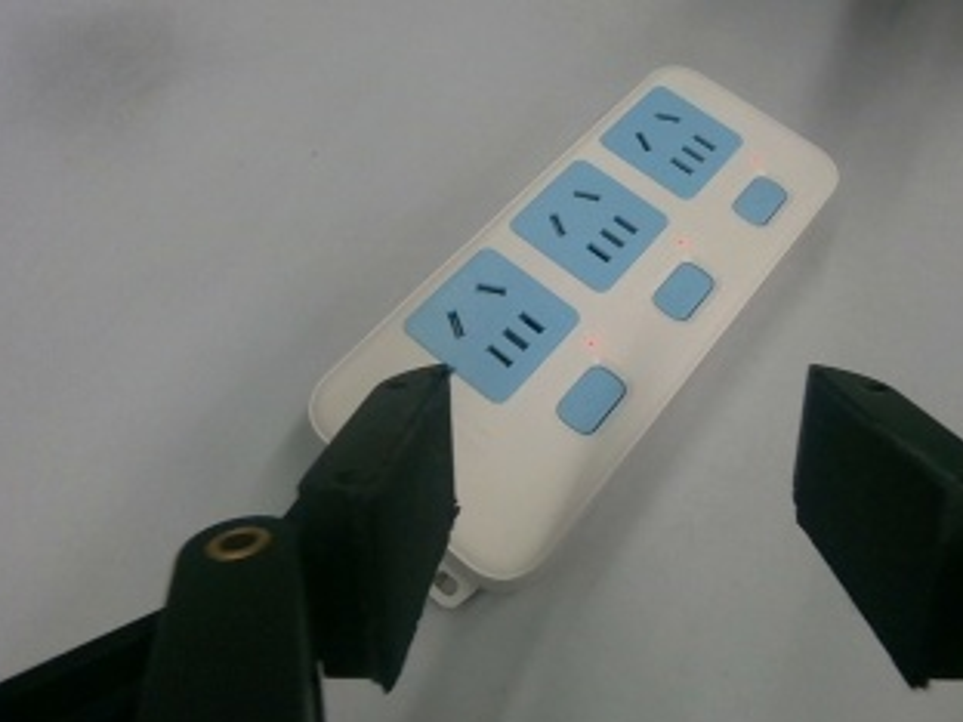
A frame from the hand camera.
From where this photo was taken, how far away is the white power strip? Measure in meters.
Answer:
0.179 metres
